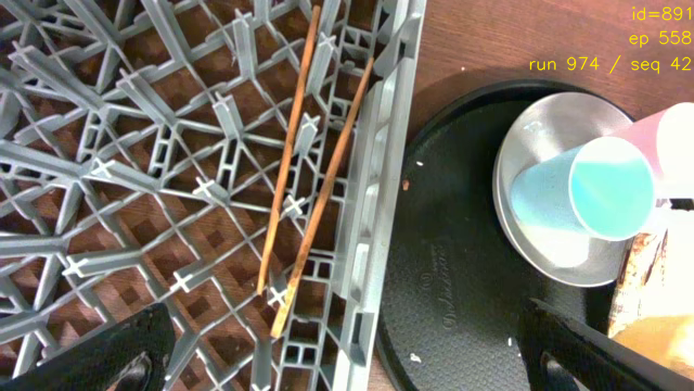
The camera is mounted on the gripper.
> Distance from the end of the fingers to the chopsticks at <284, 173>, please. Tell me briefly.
The separation between the fingertips and the chopsticks at <284, 173> measures 193 millimetres.
